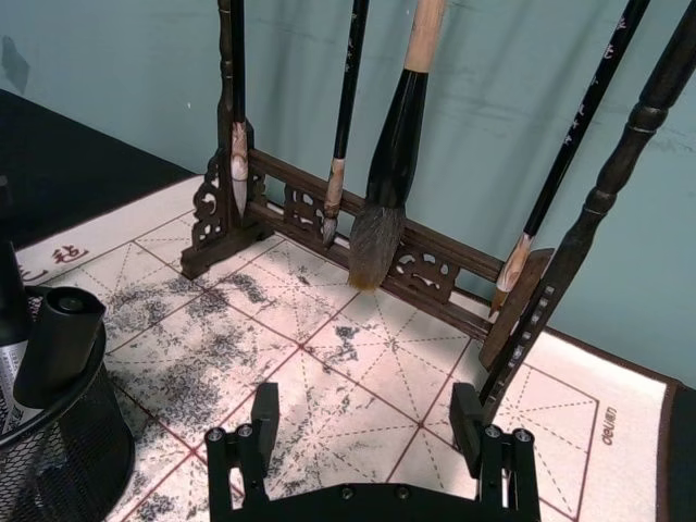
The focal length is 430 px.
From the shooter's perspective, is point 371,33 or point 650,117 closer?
point 650,117

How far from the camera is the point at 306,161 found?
0.432 metres

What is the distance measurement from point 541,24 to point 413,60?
0.468ft

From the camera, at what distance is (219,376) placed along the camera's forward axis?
289mm

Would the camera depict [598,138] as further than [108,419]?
Yes

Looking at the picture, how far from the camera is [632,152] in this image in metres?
0.185

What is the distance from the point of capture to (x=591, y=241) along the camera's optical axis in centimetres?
21.6

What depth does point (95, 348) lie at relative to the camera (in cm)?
18.0

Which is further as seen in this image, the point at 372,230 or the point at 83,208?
the point at 83,208

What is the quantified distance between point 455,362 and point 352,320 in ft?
0.280

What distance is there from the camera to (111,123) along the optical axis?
553 millimetres

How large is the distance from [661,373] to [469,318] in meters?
0.179

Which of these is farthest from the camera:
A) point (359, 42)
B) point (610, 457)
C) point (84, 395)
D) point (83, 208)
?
point (83, 208)

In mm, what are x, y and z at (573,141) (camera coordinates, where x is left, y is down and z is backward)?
(-101, -53, -188)

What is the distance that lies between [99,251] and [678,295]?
47.0 cm

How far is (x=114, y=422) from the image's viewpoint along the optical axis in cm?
21.4

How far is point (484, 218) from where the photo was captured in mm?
367

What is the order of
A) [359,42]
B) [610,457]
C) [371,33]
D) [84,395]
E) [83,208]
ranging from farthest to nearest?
[83,208]
[371,33]
[610,457]
[359,42]
[84,395]

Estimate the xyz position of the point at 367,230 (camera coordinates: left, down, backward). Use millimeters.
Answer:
(-13, -19, -254)

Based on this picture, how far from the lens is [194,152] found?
0.506 metres

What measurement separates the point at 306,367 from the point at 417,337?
0.093m

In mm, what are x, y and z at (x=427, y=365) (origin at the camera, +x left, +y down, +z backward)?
(-61, 78, -318)

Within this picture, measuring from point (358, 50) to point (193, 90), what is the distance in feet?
0.981
